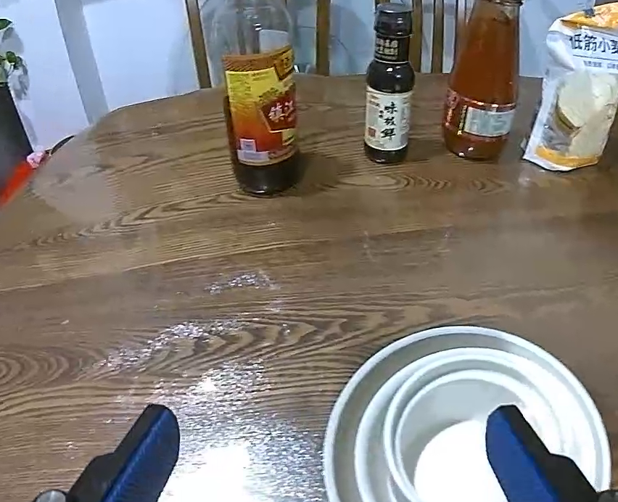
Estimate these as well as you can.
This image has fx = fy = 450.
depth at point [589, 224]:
352 millimeters
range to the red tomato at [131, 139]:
No red tomato in this image
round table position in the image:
[409, 253]
